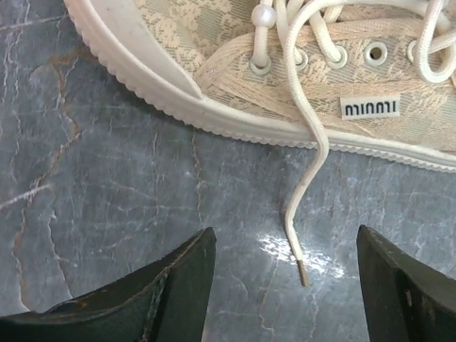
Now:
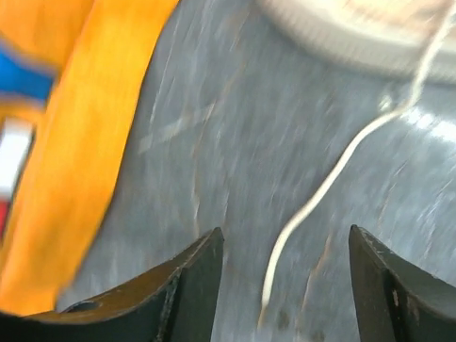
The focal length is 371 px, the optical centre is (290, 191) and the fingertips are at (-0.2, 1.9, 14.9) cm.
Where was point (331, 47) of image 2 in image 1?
[197, 119]
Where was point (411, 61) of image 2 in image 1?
[298, 141]
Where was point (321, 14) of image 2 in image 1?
[180, 92]
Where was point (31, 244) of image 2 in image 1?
out of view
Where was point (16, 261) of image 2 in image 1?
out of view
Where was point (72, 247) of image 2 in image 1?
out of view
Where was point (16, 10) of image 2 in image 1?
out of view
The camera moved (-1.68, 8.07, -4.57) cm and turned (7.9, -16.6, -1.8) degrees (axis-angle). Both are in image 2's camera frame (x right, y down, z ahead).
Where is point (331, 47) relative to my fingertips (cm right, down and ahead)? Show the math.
Same point in image 1: (197, 119)
Lens distortion: small
With the camera's turn undone = (197, 119) rotated by (-7.9, 16.6, 1.8) degrees = (309, 172)
Parallax in y = 172 - 47 = 125 px
Pixels from centre = 172 - 191 = -19 px
Depth = (focal length * move down - pixels from centre * move ahead) / parallax = (371 * 8.07 - (-19) * (-4.57)) / 125 = (2993.97 - 86.83) / 125 = 2907.14 / 125 = 23.3 cm
Right of the camera = (x - centre x) * depth / focal length = (331 - 290) * 23.3 / 371 = 2.6 cm
Down from the camera = (y - centre y) * depth / focal length = (47 - 191) * 23.3 / 371 = -9.0 cm
Offset = (right, down, depth) - fingertips = (2.6, -9.0, 23.3) - (-0.2, 1.9, 14.9) = (2.8, -10.9, 8.4) cm
Would the fingertips close on that exact spot? no
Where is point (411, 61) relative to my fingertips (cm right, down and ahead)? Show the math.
Same point in image 1: (298, 141)
Lens distortion: small
With the camera's turn undone = (298, 141) rotated by (-7.9, 16.6, 1.8) degrees = (410, 194)
Parallax in y = 194 - 61 = 133 px
Pixels from centre = 194 - 191 = 3 px
Depth = (focal length * move down - pixels from centre * move ahead) / parallax = (371 * 8.07 - 3 * (-4.57)) / 133 = (2993.97 - (-13.71)) / 133 = 3007.68 / 133 = 22.6 cm
Right of the camera = (x - centre x) * depth / focal length = (411 - 290) * 22.6 / 371 = 7.4 cm
Down from the camera = (y - centre y) * depth / focal length = (61 - 191) * 22.6 / 371 = -7.9 cm
Offset = (right, down, depth) - fingertips = (7.4, -7.9, 22.6) - (-0.2, 1.9, 14.9) = (7.6, -9.8, 7.7) cm
Would the fingertips close on that exact spot? no
